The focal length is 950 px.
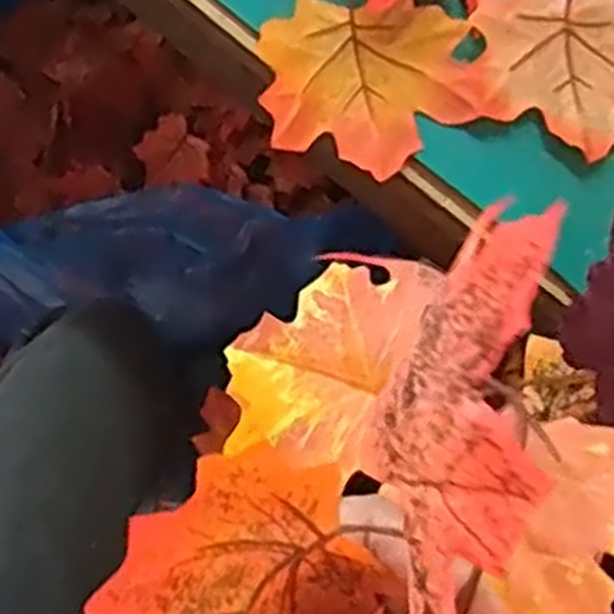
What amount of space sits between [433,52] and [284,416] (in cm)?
17.4

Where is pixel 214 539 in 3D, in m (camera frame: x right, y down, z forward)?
(-0.023, 0.056, 0.230)

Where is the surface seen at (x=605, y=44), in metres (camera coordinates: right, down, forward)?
(0.128, -0.114, 0.420)

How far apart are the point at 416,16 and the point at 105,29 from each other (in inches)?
26.54

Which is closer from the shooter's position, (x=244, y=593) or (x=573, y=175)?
(x=244, y=593)

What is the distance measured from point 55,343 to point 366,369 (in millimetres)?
360

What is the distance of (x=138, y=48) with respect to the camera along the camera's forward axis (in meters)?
1.001

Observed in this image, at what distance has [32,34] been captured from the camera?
103.8 centimetres

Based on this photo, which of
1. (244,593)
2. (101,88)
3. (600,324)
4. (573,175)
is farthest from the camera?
(101,88)

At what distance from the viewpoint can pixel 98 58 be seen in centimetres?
100.2

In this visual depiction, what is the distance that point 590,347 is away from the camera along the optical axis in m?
0.335

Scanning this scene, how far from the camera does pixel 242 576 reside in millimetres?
240

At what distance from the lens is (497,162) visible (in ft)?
1.291

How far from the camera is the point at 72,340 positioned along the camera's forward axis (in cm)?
62.7

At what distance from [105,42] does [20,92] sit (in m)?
0.116

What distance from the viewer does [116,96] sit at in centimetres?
100.9

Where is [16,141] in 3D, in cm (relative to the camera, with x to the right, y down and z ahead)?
(-31.5, -18.0, 101.2)

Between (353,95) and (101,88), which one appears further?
(101,88)

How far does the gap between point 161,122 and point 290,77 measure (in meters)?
0.637

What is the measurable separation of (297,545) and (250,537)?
13 mm

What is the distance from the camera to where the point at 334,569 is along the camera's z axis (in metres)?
0.254

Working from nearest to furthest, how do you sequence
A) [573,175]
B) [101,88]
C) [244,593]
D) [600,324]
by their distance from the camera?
[244,593], [600,324], [573,175], [101,88]
